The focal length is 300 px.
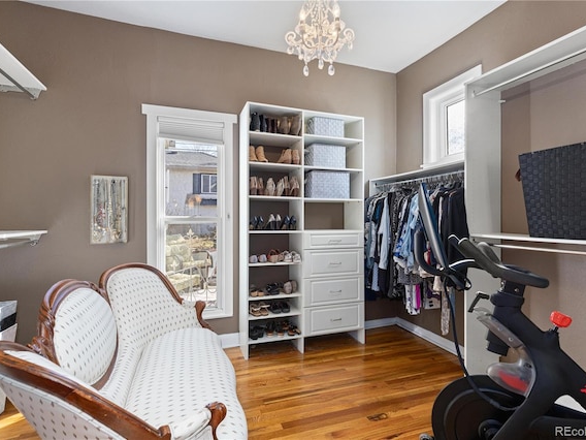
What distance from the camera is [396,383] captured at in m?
2.21

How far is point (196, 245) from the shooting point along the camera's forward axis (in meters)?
2.83

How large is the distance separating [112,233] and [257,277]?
4.31ft

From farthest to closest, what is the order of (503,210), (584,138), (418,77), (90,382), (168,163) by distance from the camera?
(418,77), (168,163), (503,210), (584,138), (90,382)

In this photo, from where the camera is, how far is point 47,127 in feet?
7.72

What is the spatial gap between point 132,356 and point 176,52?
2.51 m

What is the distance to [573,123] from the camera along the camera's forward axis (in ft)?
6.13

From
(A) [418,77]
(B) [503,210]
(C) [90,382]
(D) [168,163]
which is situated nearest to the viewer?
(C) [90,382]

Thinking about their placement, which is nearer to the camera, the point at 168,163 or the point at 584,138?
the point at 584,138

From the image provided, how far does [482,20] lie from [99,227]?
3.63 meters

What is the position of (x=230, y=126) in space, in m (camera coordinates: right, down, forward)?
(-0.60, -0.89, 2.85)

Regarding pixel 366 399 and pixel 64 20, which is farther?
pixel 64 20

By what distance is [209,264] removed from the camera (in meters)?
2.86

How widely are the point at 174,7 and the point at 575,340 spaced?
144 inches

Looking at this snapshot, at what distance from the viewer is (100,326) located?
143cm

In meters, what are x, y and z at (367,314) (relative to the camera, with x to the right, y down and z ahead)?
(0.83, 1.05, 3.32)

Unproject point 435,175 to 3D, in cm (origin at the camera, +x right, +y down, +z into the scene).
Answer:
(131, -41, 276)

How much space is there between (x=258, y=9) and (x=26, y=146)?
2106 millimetres

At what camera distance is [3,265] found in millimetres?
2250

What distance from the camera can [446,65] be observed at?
2896mm

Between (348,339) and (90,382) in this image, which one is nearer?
(90,382)

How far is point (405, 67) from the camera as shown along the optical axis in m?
3.36

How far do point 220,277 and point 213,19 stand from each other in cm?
227
